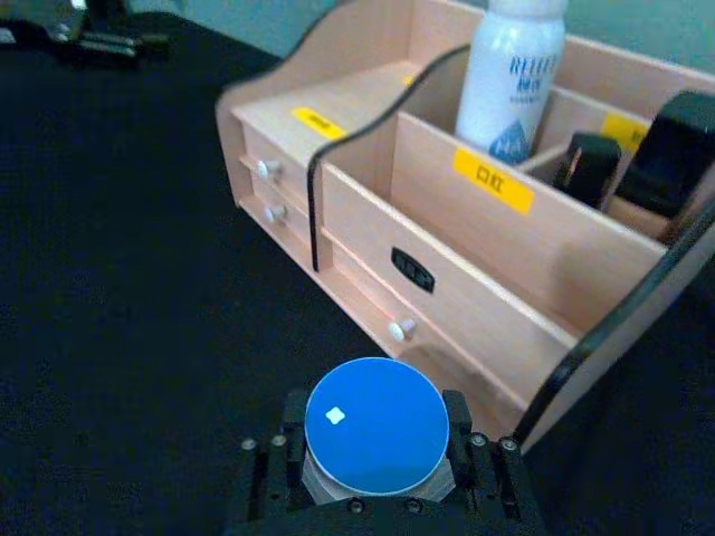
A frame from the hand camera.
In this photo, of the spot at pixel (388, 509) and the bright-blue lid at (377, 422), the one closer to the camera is the spot at pixel (388, 509).
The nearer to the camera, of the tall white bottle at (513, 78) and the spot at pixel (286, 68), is the tall white bottle at (513, 78).
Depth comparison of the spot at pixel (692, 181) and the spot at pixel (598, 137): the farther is the spot at pixel (598, 137).
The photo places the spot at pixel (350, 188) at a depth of 0.234 m.
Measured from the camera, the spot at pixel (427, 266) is 0.208 m away.
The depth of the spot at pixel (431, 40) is 0.358 m.
